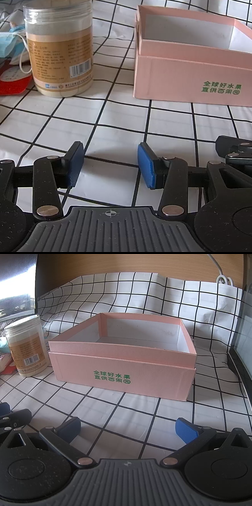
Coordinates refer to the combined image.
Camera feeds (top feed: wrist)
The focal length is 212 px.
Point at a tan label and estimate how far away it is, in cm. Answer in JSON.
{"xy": [59, 47], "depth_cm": 18.2}
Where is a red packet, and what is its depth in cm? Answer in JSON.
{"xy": [11, 80], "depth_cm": 23.5}
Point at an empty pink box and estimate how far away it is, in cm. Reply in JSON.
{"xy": [208, 80], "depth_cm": 20.3}
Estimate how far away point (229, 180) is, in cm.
7.7
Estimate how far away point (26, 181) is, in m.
0.086
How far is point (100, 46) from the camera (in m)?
0.330
